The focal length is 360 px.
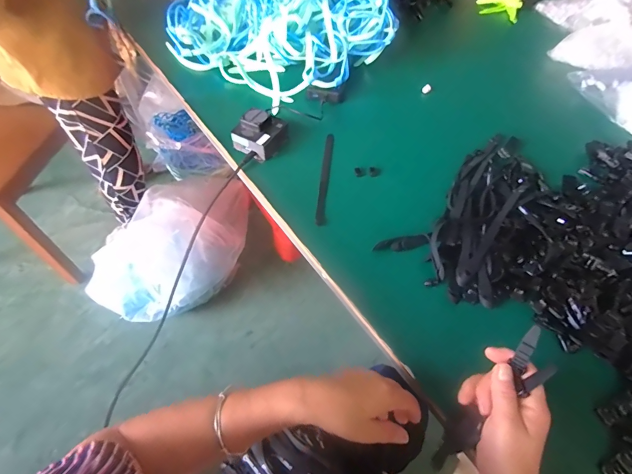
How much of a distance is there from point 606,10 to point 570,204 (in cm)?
61.2

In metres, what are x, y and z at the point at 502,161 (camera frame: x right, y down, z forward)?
(0.322, -0.130, 0.620)

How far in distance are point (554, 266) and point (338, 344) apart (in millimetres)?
784

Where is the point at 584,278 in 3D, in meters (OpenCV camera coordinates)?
(0.351, 0.055, 0.469)

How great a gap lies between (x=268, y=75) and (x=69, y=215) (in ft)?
3.837

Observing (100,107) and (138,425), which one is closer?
(138,425)

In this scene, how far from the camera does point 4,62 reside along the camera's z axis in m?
0.777

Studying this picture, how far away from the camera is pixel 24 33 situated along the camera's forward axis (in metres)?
0.730

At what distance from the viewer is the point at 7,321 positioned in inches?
46.11

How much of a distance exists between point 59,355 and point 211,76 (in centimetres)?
97.4

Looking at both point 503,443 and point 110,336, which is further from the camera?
point 110,336

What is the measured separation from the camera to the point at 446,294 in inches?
18.53

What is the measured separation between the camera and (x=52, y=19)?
2.432ft

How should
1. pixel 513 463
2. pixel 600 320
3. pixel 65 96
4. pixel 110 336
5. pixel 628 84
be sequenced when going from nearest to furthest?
pixel 513 463 → pixel 600 320 → pixel 628 84 → pixel 65 96 → pixel 110 336

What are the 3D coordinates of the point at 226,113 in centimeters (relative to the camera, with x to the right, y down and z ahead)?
(-19.2, -26.5, 76.8)

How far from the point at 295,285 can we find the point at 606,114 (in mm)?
982

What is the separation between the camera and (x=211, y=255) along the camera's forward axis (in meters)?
1.053

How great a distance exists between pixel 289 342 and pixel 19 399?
785mm

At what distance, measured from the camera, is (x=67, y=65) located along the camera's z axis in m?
0.805

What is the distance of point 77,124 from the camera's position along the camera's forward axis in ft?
2.995

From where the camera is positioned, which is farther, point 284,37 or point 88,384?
point 88,384

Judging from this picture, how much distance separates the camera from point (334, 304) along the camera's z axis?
4.077ft

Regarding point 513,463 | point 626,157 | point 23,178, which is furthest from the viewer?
point 23,178
